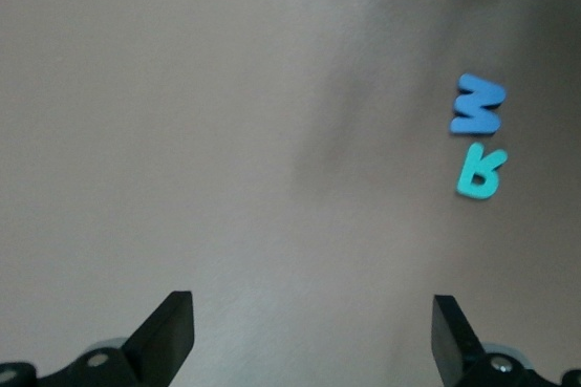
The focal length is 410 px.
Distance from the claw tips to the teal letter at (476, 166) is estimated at 0.157 m.
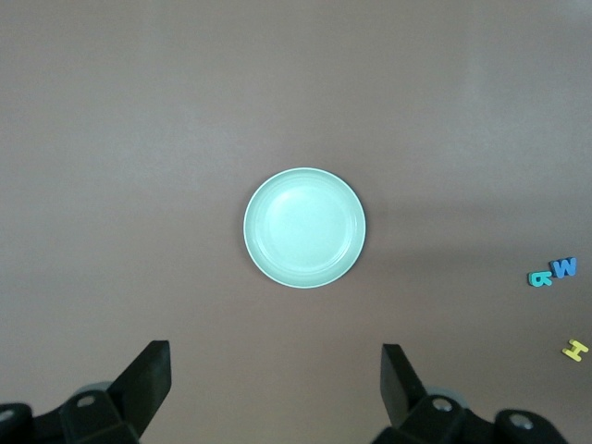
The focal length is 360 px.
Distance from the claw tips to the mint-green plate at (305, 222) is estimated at 0.448 m.
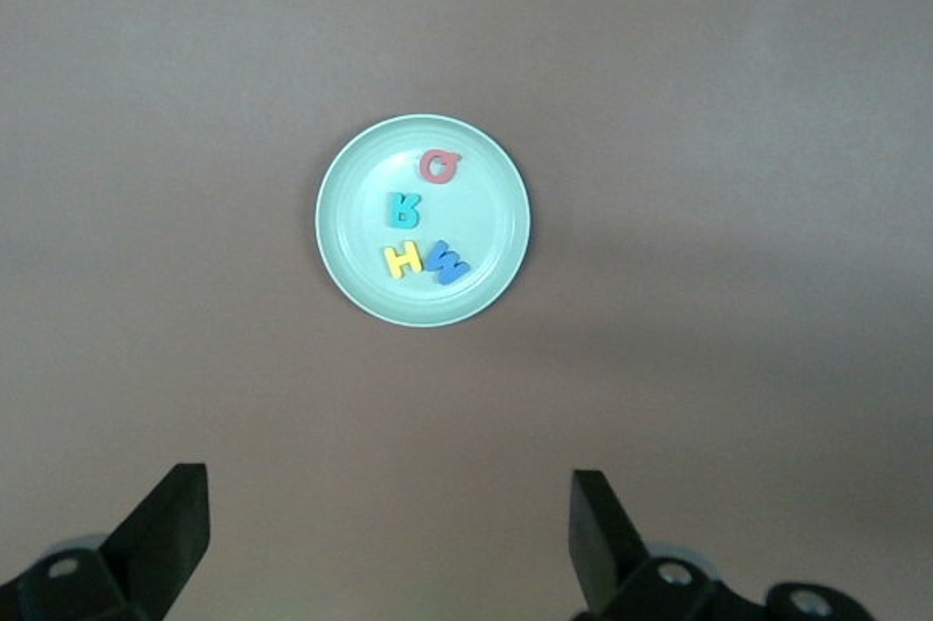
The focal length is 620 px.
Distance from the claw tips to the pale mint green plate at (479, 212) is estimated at 0.446 m.
